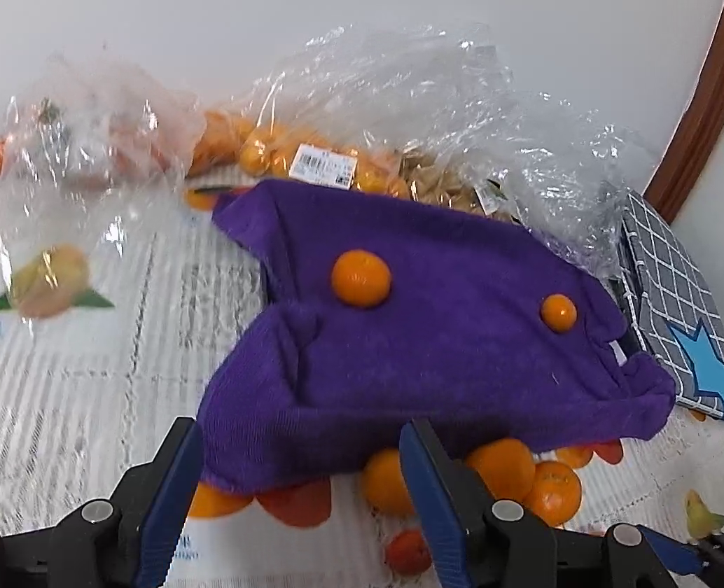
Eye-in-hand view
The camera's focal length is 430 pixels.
Give the 3D distance separating point (286, 105) and point (181, 12). (in centimeters) -> roughly 15.9 cm
Need to know if point (286, 105) is further from the camera than point (574, 549). -> yes
I'd like the distance from the camera to point (489, 89). (in centimeters) -> roughly 42.7 cm
Determine whether point (532, 98) or point (74, 244) is closer to the camera. -> point (74, 244)
Please report the distance between the lens and point (181, 12). (in centimeters) -> roughly 35.0 cm
In this picture, how far from the camera is point (323, 543) in centimeters? -> roughly 17.7 cm
Checking: how far is point (74, 244) from point (489, 89) in centimeters? -> roughly 43.0 cm
